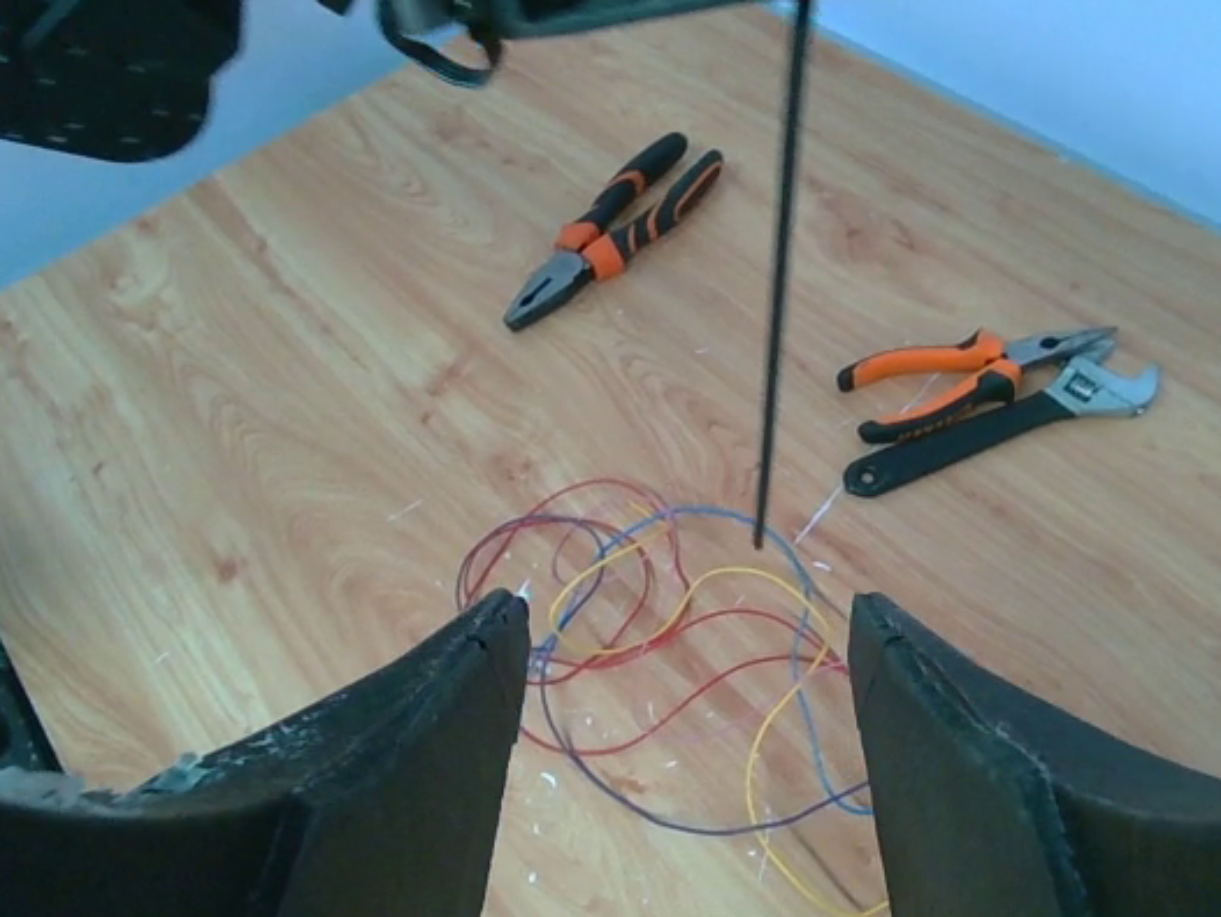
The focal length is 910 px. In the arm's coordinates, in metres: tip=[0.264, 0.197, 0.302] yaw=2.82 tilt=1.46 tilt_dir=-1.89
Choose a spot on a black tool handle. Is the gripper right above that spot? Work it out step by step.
Black tool handle: at (897, 465)
Going straight down, the gripper lands at: (732, 909)
Error right in the image: about 0.096 m
Error up in the image: about 0.221 m
Image right, in the arm's axes = (cos(yaw), sin(yaw)) = (cos(2.82), sin(2.82)) = (-0.949, 0.316)
Image up, in the arm's axes = (-sin(yaw), cos(yaw)) = (-0.316, -0.949)
Move = error right * image right + error up * image up = 0.096 * (-0.949, 0.316) + 0.221 * (-0.316, -0.949) = (-0.161, -0.179) m
Target = tip + move = (0.264, 0.197) + (-0.161, -0.179) = (0.103, 0.018) m
Distance to move = sqrt((-0.161)^2 + (-0.179)^2) = 0.241 m
Lined up (within 0.02 m)? 0.241 >= 0.02, so no
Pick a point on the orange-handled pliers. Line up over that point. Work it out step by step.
Orange-handled pliers: at (994, 360)
Going straight down, the gripper lands at: (732, 909)
Error right in the image: about 0.157 m
Error up in the image: about 0.279 m
Image right, in the arm's axes = (cos(yaw), sin(yaw)) = (cos(2.82), sin(2.82)) = (-0.949, 0.316)
Image up, in the arm's axes = (-sin(yaw), cos(yaw)) = (-0.316, -0.949)
Move = error right * image right + error up * image up = 0.157 * (-0.949, 0.316) + 0.279 * (-0.316, -0.949) = (-0.237, -0.215) m
Target = tip + move = (0.264, 0.197) + (-0.237, -0.215) = (0.027, -0.018) m
Distance to move = sqrt((-0.237)^2 + (-0.215)^2) = 0.320 m
Lined up before moving (within 0.02 m)? 0.320 >= 0.02, so no
